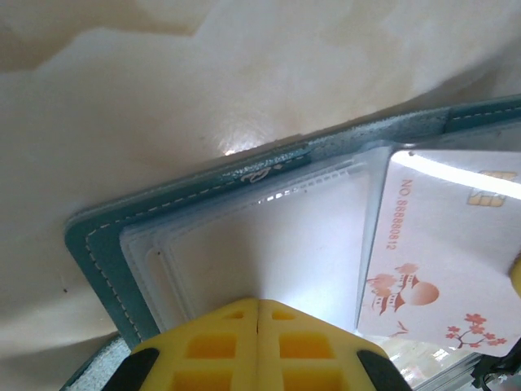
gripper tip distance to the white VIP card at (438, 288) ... 2.5in.
